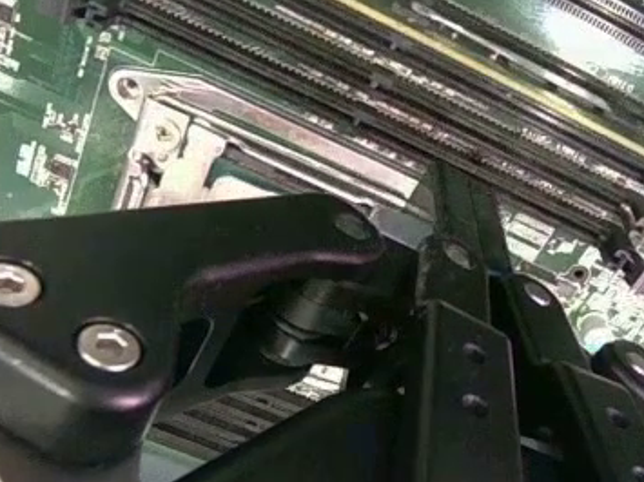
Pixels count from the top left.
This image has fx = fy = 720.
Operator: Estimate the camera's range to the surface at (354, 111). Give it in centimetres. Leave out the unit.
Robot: 17.5
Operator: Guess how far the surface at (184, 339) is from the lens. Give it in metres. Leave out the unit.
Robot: 0.100
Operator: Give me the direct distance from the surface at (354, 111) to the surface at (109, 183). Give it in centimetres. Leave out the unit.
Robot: 7.1
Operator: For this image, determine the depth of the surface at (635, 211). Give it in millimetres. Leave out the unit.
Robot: 173
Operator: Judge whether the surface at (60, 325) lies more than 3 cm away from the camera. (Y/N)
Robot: Y.
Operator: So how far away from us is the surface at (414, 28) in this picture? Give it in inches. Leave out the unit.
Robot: 6.4
